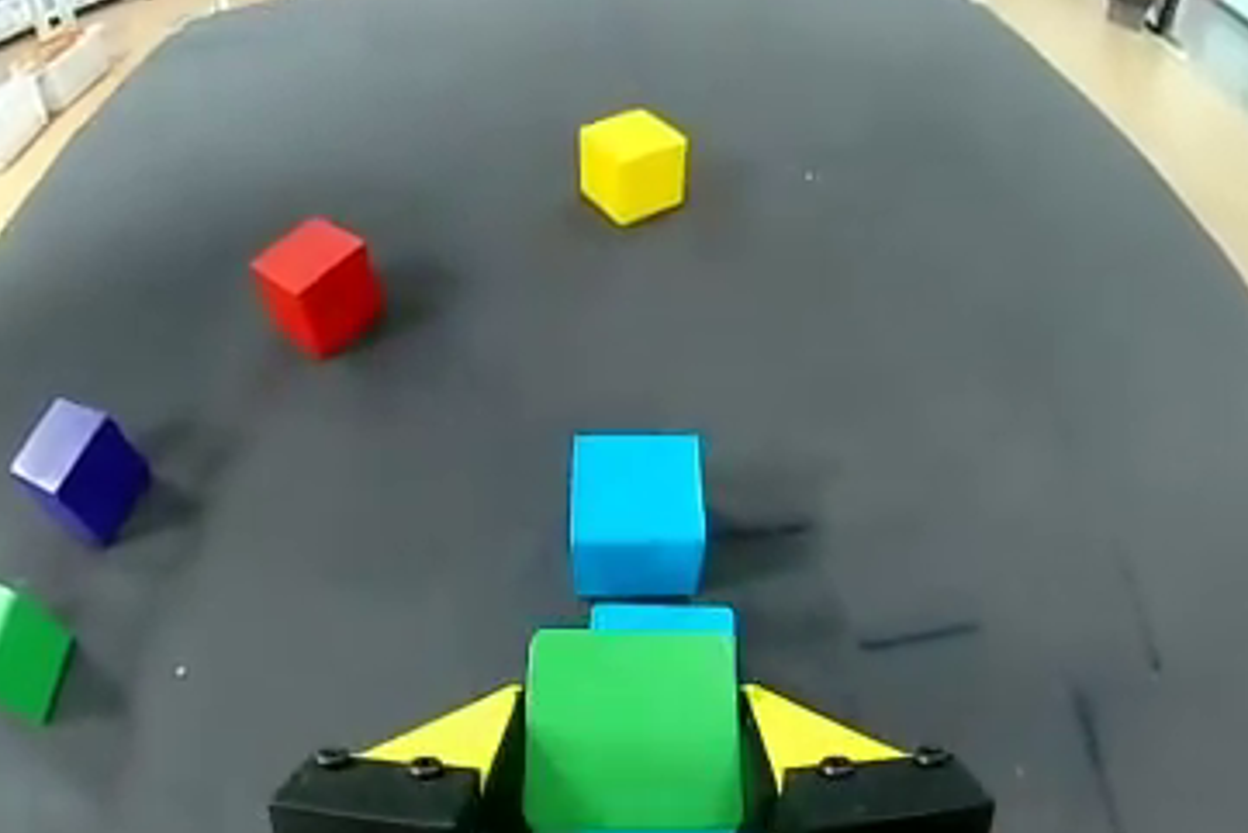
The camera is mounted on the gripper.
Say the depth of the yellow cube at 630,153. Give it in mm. 253
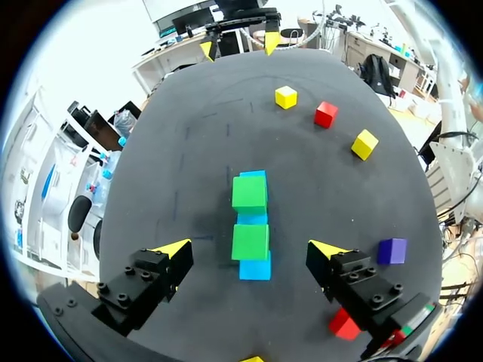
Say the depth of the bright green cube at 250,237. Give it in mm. 126
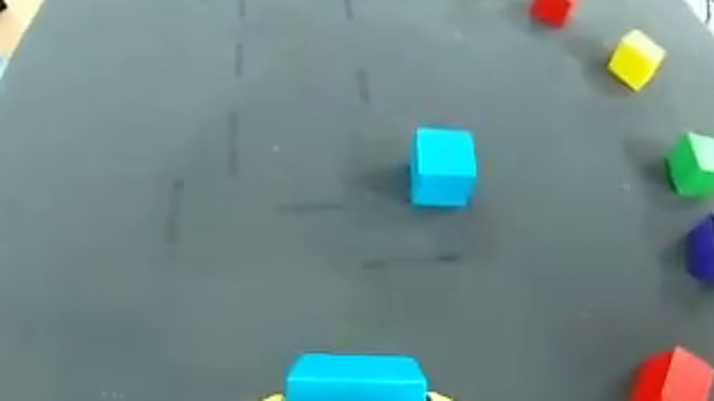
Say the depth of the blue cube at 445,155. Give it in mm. 239
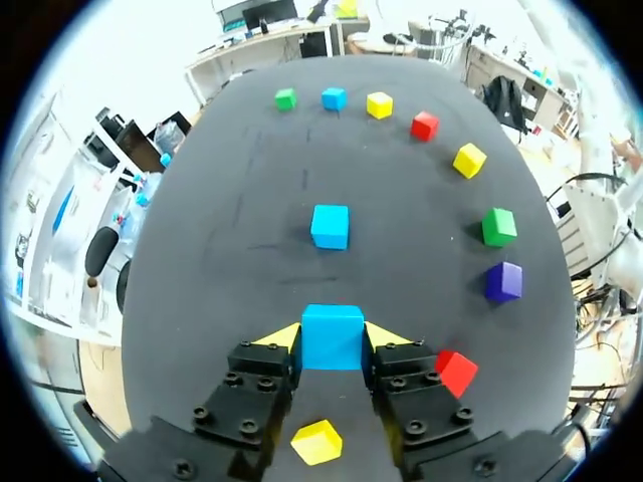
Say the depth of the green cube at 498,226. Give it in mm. 165
